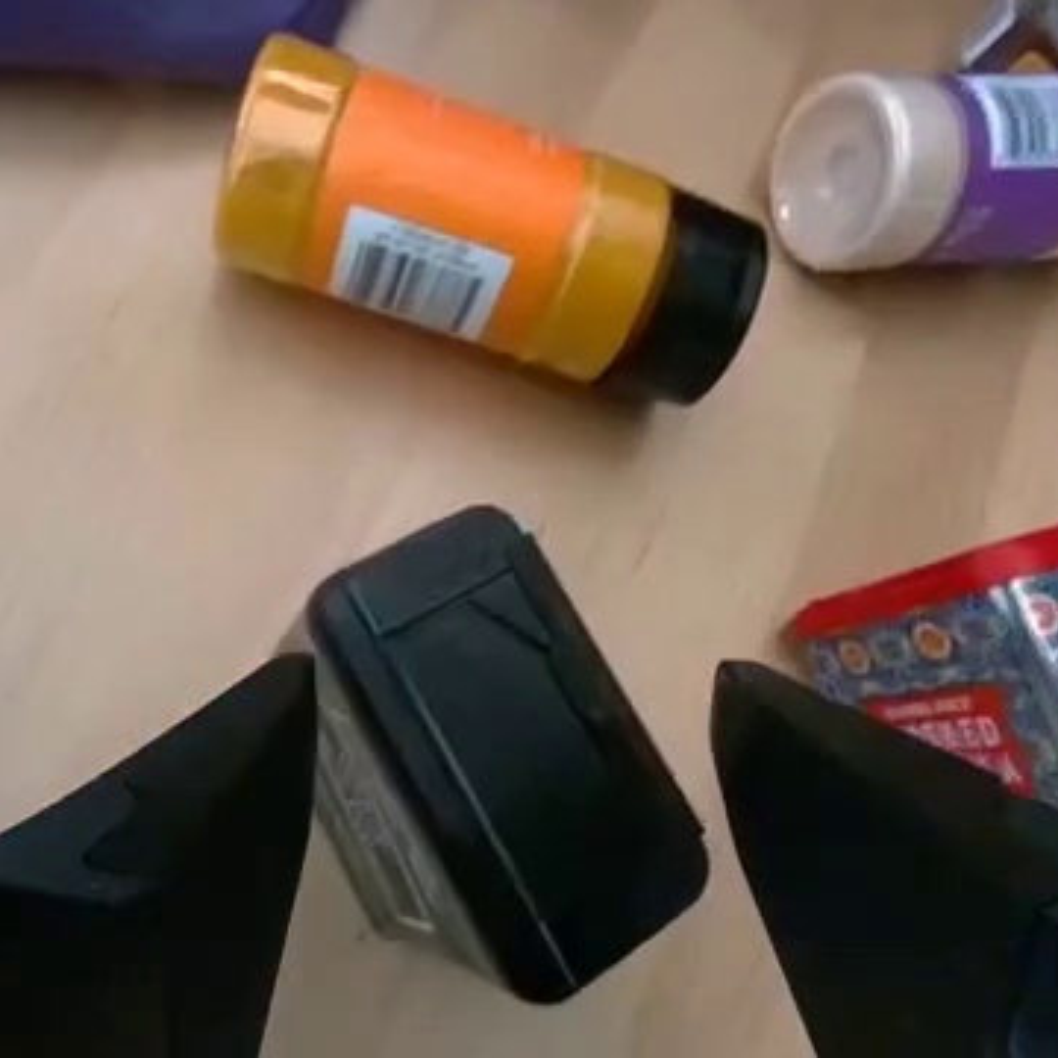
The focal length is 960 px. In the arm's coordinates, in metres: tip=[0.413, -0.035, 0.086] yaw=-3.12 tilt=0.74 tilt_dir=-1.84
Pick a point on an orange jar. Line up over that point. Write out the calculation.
Orange jar: pixel (471, 251)
Going straight down, the gripper lands at: (467, 719)
Offset right in the image: about 0.015 m
Offset up in the image: about 0.099 m
Image right, in the arm's axes = (cos(yaw), sin(yaw)) = (cos(-3.12), sin(-3.12)) = (-1.000, -0.022)
Image up, in the arm's axes = (-sin(yaw), cos(yaw)) = (0.022, -1.000)
Move = offset right * image right + offset up * image up = 0.015 * (-1.000, -0.022) + 0.099 * (0.022, -1.000) = (-0.013, -0.099) m
New position = tip + move = (0.413, -0.035) + (-0.013, -0.099) = (0.400, -0.134) m
Length of the move = sqrt((-0.013)^2 + (-0.099)^2) = 0.100 m
Lined up before the move (within 0.02 m)? 0.100 >= 0.02, so no
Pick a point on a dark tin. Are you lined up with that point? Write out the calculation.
Dark tin: pixel (501, 750)
Going straight down, the gripper lands at: (467, 719)
Offset right in the image: about 0.004 m
Offset up in the image: about -0.004 m
Image right, in the arm's axes = (cos(yaw), sin(yaw)) = (cos(-3.12), sin(-3.12)) = (-1.000, -0.022)
Image up, in the arm's axes = (-sin(yaw), cos(yaw)) = (0.022, -1.000)
Move = offset right * image right + offset up * image up = 0.004 * (-1.000, -0.022) + (-0.004) * (0.022, -1.000) = (-0.004, 0.004) m
New position = tip + move = (0.413, -0.035) + (-0.004, 0.004) = (0.409, -0.031) m
Length of the move = sqrt((-0.004)^2 + 0.004^2) = 0.006 m
Lined up (within 0.02 m)? 0.006 < 0.02, so yes
